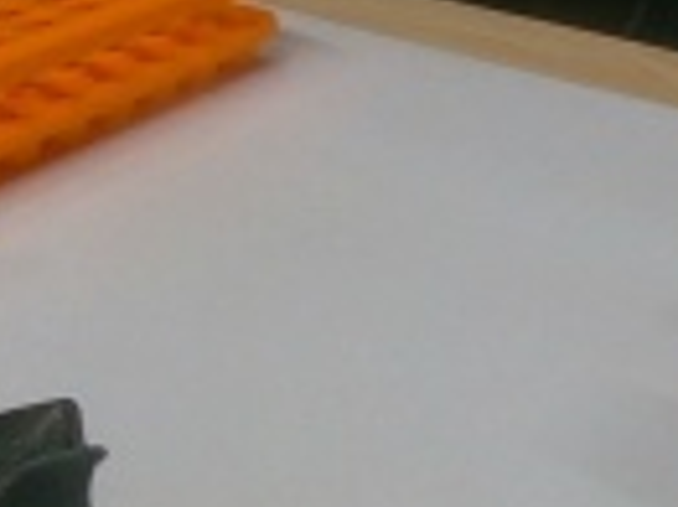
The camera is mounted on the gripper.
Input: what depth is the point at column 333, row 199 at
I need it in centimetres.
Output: 41.5
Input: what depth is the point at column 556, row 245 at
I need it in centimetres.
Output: 36.8
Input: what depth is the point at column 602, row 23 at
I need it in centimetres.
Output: 162.4
